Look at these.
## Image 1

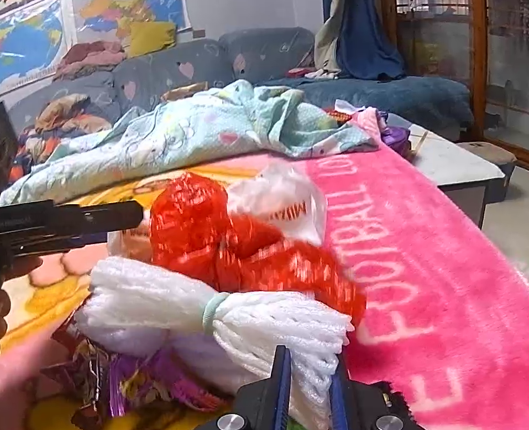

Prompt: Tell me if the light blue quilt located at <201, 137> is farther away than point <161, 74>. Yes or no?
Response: No.

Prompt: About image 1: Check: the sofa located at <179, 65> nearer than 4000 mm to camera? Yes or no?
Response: Yes.

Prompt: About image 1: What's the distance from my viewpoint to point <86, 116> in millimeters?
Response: 1993

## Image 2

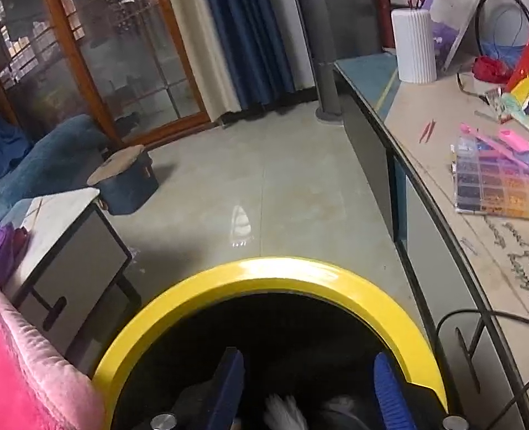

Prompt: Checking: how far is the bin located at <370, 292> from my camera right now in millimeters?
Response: 225

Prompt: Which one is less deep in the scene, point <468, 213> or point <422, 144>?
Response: point <468, 213>

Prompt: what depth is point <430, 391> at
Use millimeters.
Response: 78

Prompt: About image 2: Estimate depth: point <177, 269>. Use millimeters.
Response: 1156

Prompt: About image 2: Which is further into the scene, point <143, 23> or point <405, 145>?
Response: point <143, 23>

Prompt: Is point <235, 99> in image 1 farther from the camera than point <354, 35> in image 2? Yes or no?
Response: No.

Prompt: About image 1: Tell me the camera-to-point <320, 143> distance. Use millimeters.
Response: 512

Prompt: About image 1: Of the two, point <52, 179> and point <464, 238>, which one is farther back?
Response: point <52, 179>

